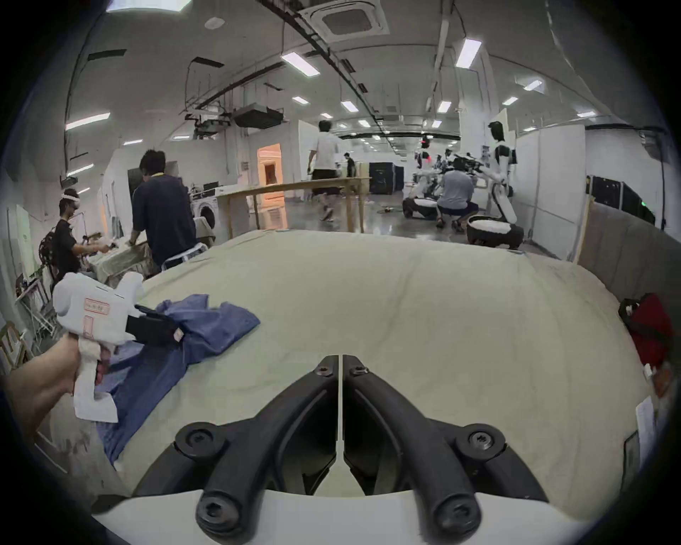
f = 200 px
<question>What's the camera depth reading for point (188, 261)?</question>
<answer>80.0 centimetres.</answer>
<question>Is point (430, 324) farther from the camera than point (460, 386)? (Y/N)</question>
<answer>Y.</answer>
<question>What's the distance to point (186, 263) from the camera position?</question>
<answer>77.4 centimetres.</answer>
<question>What's the distance from my viewpoint to point (419, 247)?</question>
<answer>79.7 centimetres.</answer>
